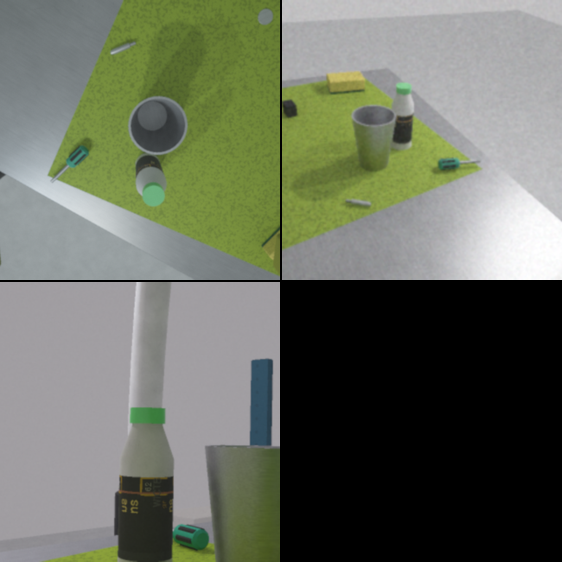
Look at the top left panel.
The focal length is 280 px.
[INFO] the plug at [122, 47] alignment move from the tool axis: 1 inch left, 4 inches up
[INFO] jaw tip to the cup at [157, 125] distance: 16 inches
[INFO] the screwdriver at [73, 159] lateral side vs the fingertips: left
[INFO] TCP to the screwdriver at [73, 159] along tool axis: 15 inches
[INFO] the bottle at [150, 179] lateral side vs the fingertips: right
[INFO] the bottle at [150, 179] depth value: 16 inches
